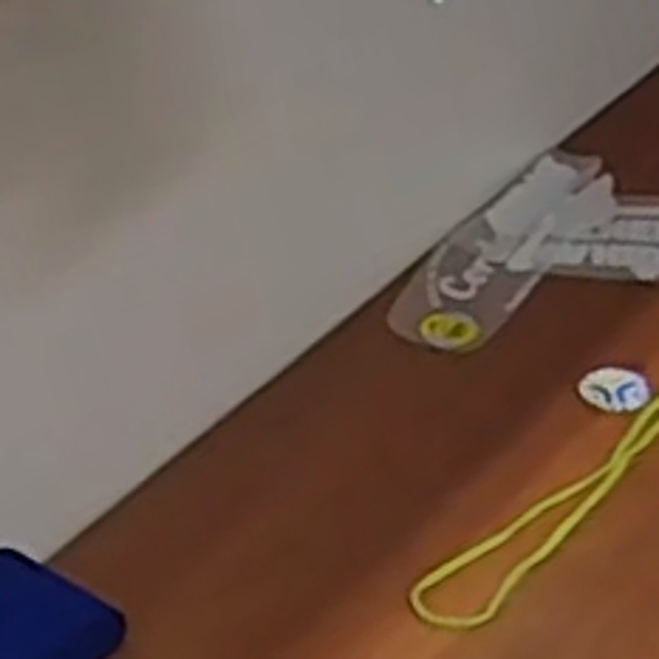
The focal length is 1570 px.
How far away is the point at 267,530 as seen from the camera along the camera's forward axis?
3.851 ft

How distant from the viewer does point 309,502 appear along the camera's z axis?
1.20 m

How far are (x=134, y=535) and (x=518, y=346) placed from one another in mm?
376

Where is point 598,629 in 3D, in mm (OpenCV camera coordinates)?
(185, 207, 1072)

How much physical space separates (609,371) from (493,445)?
12.9 centimetres

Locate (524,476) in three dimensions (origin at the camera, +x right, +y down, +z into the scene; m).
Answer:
(0.150, 0.113, 1.199)

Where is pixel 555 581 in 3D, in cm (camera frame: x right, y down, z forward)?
(16.1, 18.0, 111.0)

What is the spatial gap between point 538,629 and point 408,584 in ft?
0.33

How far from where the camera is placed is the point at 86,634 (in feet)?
3.54

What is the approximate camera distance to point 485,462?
121.9 cm

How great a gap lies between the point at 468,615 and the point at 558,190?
22.62 inches

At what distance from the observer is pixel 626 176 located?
1.61m

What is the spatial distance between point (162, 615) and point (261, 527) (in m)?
0.11

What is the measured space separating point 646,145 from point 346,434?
565 mm

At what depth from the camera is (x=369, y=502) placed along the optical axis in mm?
1193

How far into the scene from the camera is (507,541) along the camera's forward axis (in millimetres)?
1137

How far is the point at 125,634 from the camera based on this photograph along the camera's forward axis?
43.25 inches

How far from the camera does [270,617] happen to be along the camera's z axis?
1.10 metres
